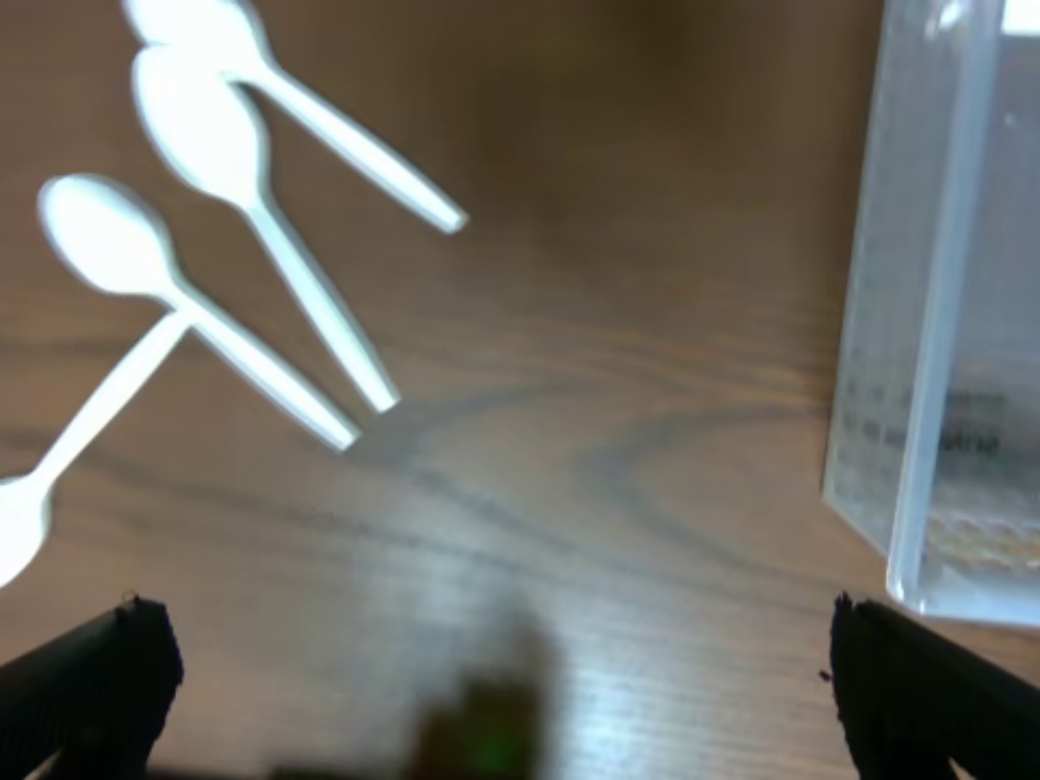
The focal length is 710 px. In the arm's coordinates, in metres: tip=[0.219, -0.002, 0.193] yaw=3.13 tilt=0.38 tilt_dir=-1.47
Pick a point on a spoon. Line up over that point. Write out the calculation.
Spoon: pixel (202, 122)
Where the gripper would land: (515, 434)
Offset right in the image ≈ -0.127 m
Offset up in the image ≈ 0.127 m
Image right, in the arm's axes = (cos(yaw), sin(yaw)) = (cos(3.13), sin(3.13)) = (-1.000, 0.012)
Image up, in the arm's axes = (-sin(yaw), cos(yaw)) = (-0.012, -1.000)
Move = offset right × image right + offset up × image up = -0.127 × (-1.000, 0.012) + 0.127 × (-0.012, -1.000) = (0.125, -0.129) m
Goal = tip + move = (0.219, -0.002) + (0.125, -0.129) = (0.344, -0.131) m
Distance to move = √(0.125² + (-0.129)²) = 0.180 m
Lined up before moving (within 0.02 m)? 0.180 ≥ 0.02, so no
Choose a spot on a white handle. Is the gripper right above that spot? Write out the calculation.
White handle: pixel (386, 170)
Where the gripper would land: (515, 434)
Offset right in the image ≈ -0.053 m
Offset up in the image ≈ 0.107 m
Image right, in the arm's axes = (cos(yaw), sin(yaw)) = (cos(3.13), sin(3.13)) = (-1.000, 0.012)
Image up, in the arm's axes = (-sin(yaw), cos(yaw)) = (-0.012, -1.000)
Move = offset right × image right + offset up × image up = -0.053 × (-1.000, 0.012) + 0.107 × (-0.012, -1.000) = (0.052, -0.108) m
Goal = tip + move = (0.219, -0.002) + (0.052, -0.108) = (0.271, -0.110) m
Distance to move = √(0.052² + (-0.108)²) = 0.120 m
Lined up (within 0.02 m)? 0.120 ≥ 0.02, so no
